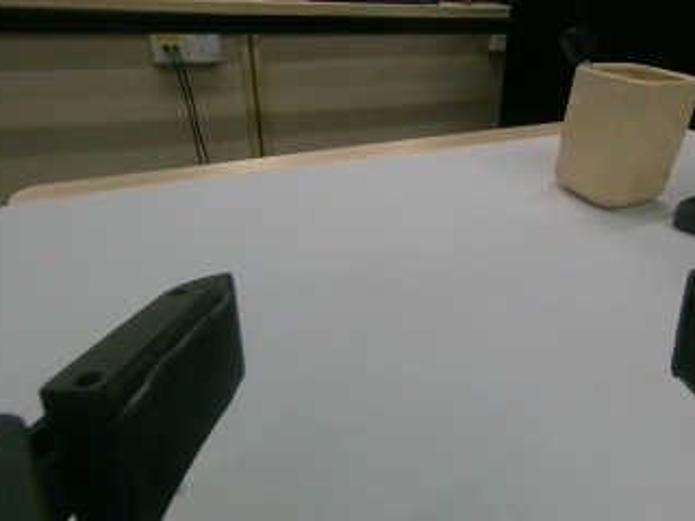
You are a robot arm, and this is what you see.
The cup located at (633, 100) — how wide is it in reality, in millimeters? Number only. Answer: 97
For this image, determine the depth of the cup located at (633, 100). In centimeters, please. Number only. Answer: 36.2
